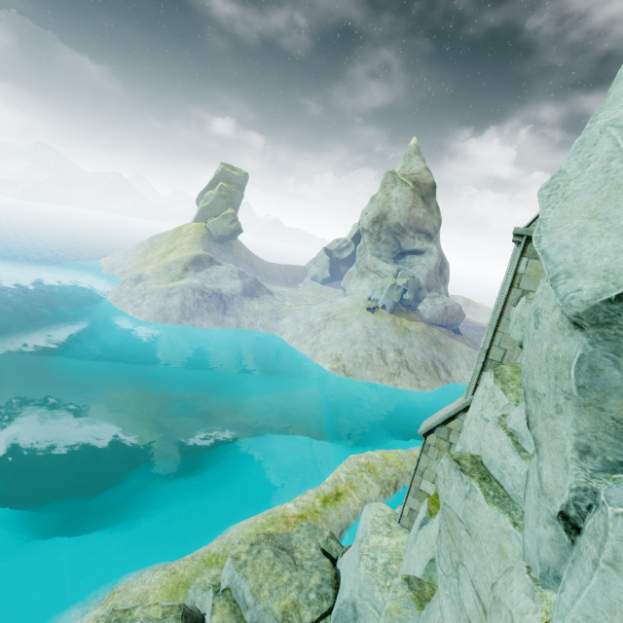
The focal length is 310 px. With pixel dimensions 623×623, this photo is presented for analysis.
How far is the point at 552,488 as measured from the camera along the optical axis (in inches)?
62.4

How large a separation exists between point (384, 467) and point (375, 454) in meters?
1.31

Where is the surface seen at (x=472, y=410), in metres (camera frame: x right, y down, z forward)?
(2.65, 1.62, 5.12)

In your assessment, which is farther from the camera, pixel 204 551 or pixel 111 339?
pixel 111 339

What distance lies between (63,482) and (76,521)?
631 centimetres

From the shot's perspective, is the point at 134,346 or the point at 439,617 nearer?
the point at 439,617

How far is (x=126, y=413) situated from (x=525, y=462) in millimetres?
36323

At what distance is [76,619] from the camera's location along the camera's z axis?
36.3 ft

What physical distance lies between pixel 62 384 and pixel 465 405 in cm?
3774

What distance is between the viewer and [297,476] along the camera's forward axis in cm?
2052

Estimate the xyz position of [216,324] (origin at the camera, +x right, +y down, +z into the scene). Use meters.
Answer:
(-13.01, 1.80, 42.69)

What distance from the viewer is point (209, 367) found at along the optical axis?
119 feet

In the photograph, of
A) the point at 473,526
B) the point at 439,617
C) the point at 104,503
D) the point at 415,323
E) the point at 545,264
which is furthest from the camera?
the point at 415,323

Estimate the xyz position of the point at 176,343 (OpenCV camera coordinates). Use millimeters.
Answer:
(-16569, 3888, 38281)

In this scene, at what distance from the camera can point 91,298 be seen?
179 feet

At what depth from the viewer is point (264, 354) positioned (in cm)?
4162

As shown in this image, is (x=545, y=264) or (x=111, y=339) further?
(x=111, y=339)

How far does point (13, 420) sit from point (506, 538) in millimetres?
41409

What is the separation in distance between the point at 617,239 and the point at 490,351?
841 centimetres

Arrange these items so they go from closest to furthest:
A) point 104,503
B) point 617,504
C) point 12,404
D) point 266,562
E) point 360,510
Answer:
point 617,504, point 266,562, point 360,510, point 104,503, point 12,404

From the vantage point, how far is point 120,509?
1841 cm

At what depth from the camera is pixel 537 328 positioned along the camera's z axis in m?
1.78

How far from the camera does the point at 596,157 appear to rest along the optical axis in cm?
166
